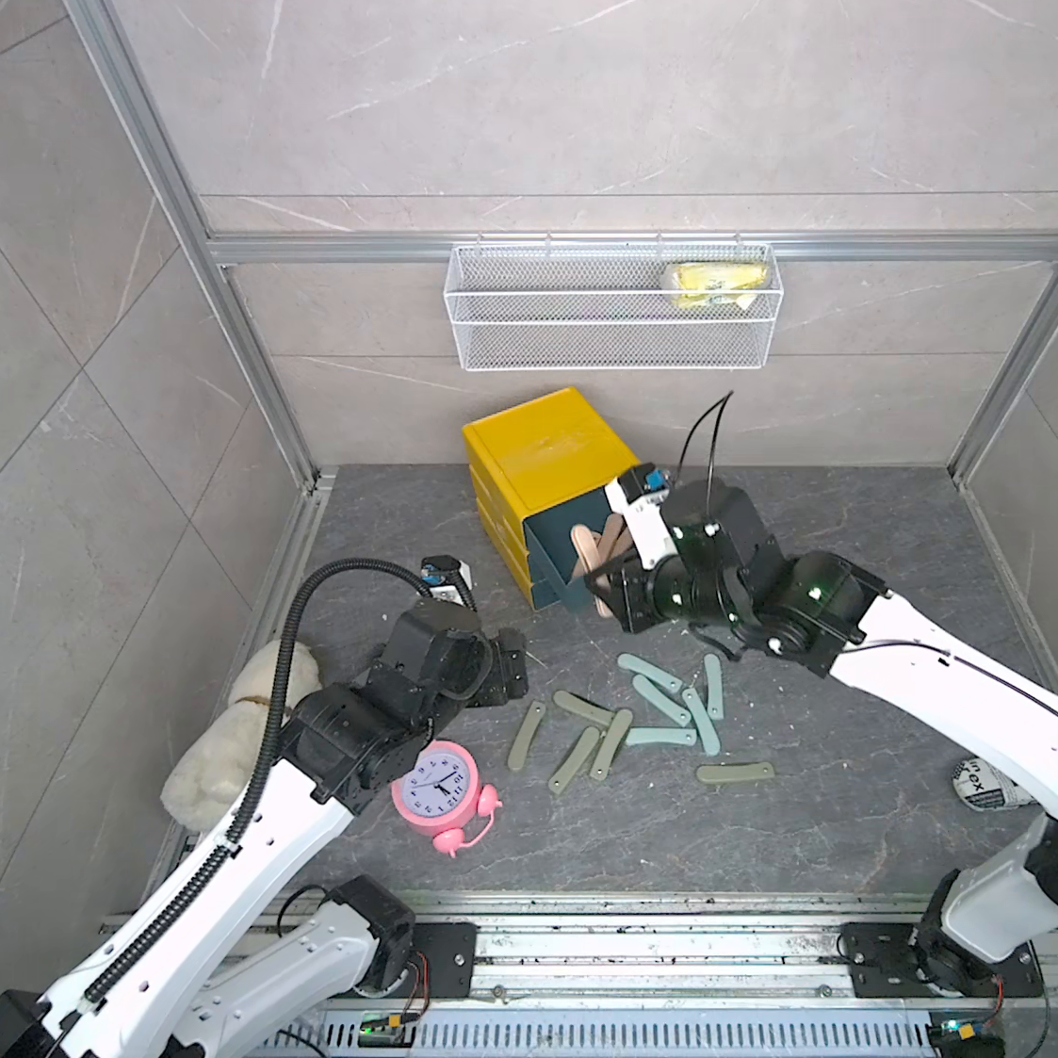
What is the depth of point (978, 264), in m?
0.982
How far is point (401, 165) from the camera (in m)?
0.867
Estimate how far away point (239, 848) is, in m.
0.440
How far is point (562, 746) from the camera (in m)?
0.910
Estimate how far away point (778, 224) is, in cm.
92.8
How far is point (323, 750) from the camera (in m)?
0.480
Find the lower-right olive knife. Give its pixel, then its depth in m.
(710, 773), 0.882 m
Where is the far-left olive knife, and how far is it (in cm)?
(515, 756), 89.3 cm
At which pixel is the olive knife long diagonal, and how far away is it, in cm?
(622, 723), 91.9 cm
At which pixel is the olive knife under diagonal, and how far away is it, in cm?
(561, 779), 87.8 cm
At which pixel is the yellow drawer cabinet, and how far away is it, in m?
(526, 457), 0.947 m
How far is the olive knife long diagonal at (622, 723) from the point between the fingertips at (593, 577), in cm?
29.6
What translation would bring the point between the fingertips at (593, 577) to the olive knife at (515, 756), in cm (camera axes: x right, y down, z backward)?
-10.2, 24.6, -18.0
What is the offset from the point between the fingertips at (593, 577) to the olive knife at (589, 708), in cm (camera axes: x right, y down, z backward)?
-0.7, 19.6, -22.5
